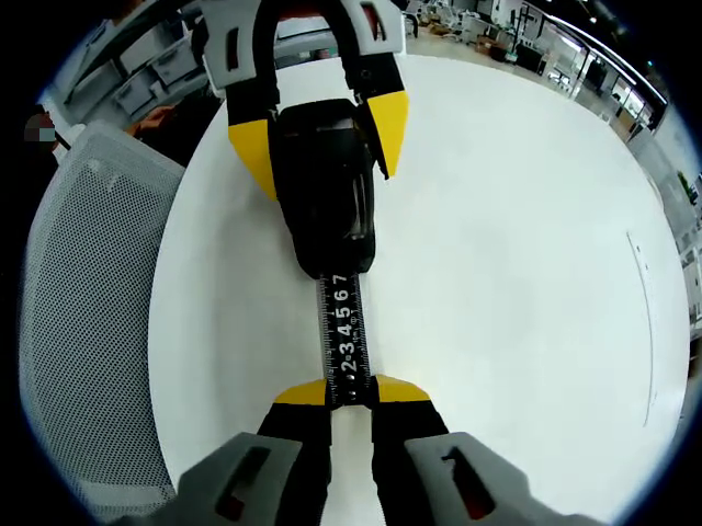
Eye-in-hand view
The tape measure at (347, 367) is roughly 2 centimetres across.
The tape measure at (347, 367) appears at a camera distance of 12 centimetres.
